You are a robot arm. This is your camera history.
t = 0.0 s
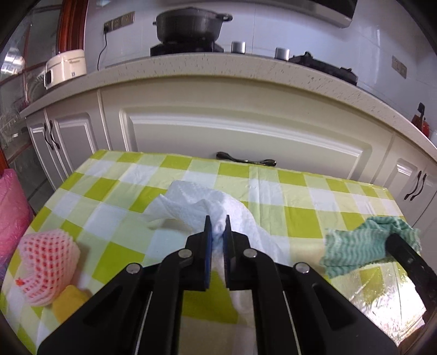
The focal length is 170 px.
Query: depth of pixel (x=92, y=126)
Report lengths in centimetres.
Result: approx. 36.3 centimetres
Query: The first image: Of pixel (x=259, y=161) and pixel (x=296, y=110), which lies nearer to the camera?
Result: pixel (x=296, y=110)
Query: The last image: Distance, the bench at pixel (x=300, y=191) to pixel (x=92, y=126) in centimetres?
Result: approx. 53.7 centimetres
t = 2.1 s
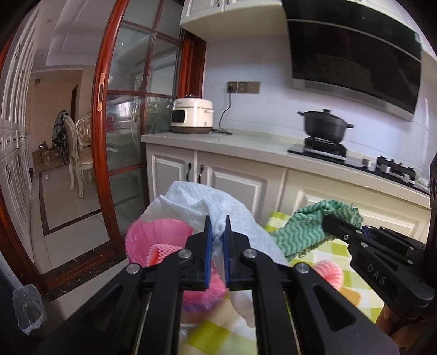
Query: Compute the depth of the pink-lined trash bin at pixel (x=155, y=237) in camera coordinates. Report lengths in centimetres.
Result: approx. 38.7 centimetres
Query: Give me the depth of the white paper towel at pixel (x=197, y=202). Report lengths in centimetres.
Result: approx. 13.2 centimetres
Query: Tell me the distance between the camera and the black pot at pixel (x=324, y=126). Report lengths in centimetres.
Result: approx. 59.5 centimetres
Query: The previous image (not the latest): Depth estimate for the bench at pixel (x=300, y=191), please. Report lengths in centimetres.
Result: approx. 27.1 centimetres
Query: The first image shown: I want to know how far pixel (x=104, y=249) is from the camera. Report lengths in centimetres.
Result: approx. 16.4 centimetres
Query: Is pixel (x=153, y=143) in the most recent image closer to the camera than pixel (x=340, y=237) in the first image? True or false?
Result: false
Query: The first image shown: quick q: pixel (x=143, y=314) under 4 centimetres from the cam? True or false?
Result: false
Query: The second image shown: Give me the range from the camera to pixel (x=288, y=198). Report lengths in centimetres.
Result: approx. 57.4 centimetres
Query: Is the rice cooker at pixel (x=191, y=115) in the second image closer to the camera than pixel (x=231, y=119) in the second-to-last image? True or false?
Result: false
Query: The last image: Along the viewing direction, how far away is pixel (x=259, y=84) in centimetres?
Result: approx. 102.1 centimetres
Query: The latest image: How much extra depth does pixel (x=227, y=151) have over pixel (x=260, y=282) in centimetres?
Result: approx. 56.9 centimetres
